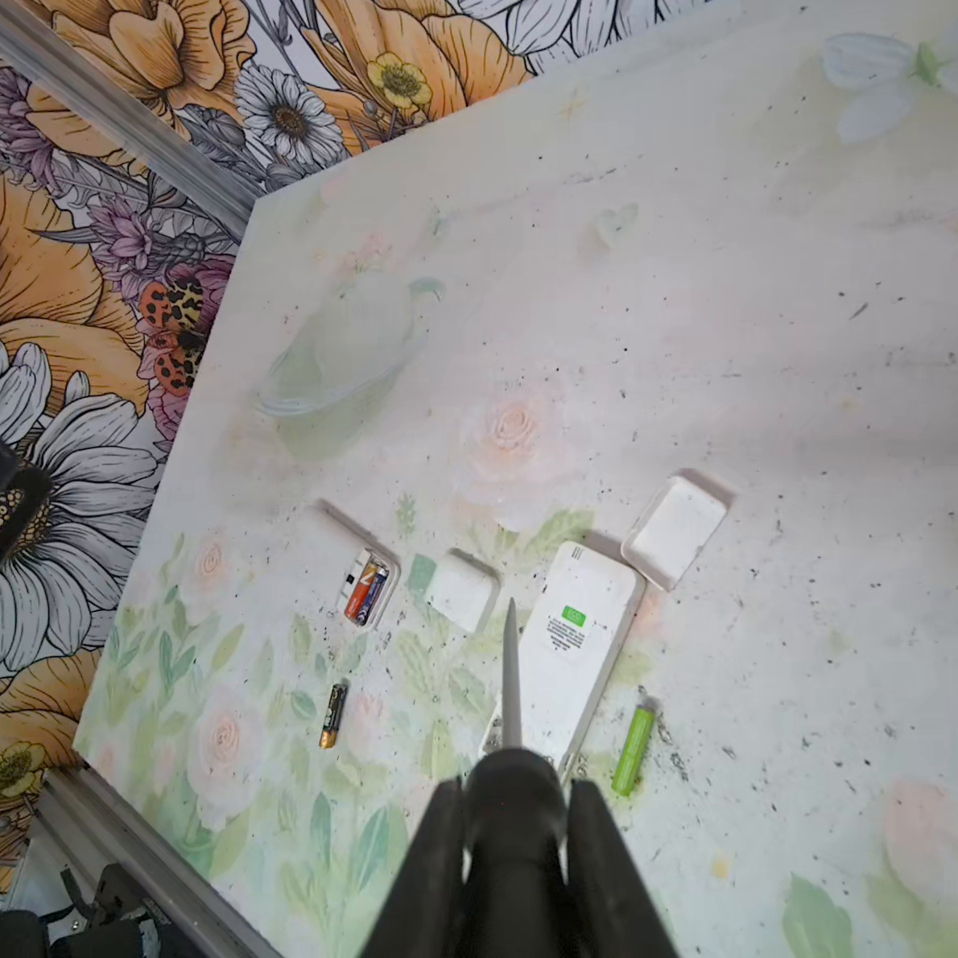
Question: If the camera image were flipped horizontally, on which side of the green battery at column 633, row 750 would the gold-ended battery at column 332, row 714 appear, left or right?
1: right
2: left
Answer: 1: right

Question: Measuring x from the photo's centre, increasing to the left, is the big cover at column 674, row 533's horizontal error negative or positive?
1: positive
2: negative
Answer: 2: negative

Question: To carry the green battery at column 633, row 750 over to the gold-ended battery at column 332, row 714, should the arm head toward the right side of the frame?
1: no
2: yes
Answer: 1: no

